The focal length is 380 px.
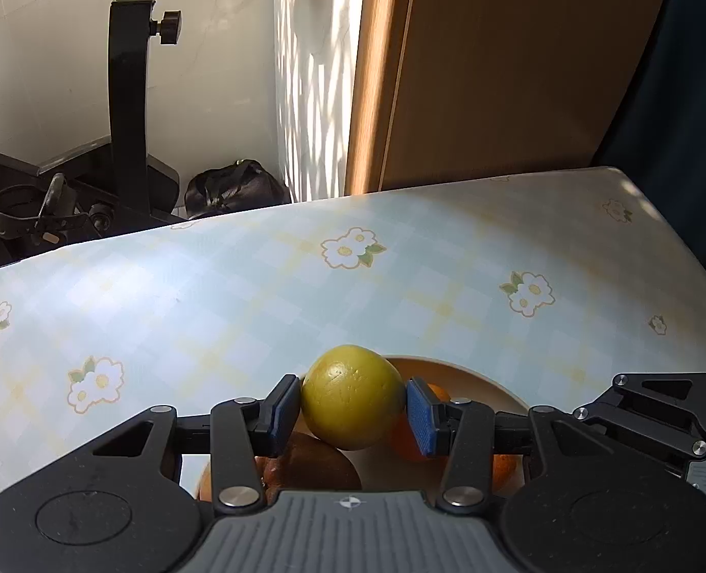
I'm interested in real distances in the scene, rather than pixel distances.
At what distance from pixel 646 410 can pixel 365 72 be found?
309 mm

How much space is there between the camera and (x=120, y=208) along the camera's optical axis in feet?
1.925

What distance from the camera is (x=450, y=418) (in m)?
0.108

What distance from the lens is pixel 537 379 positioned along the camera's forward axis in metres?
0.224

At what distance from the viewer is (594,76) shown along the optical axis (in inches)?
11.61

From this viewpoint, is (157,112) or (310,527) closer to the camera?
(310,527)

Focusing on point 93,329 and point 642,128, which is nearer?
point 93,329

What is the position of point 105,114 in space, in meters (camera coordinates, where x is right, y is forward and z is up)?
(-0.563, 0.672, 0.396)

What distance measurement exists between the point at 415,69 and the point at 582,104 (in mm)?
215

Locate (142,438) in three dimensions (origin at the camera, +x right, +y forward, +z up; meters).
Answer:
(-0.054, 0.082, -0.039)

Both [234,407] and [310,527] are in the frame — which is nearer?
[310,527]

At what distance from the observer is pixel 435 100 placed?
11.19 inches

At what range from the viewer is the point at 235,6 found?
2.005ft

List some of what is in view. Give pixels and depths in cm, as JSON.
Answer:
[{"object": "white curtain", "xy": [317, 71], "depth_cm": 45.4}, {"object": "wooden panel", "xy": [511, 61], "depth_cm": 26.5}, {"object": "worktop", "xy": [256, 280], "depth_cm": 25.3}, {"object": "dark bag", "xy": [235, 189], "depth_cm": 88.4}]

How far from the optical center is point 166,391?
0.200 metres

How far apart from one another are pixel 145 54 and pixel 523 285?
0.550 m

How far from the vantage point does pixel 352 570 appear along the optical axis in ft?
0.143

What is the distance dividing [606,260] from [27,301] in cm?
49.8
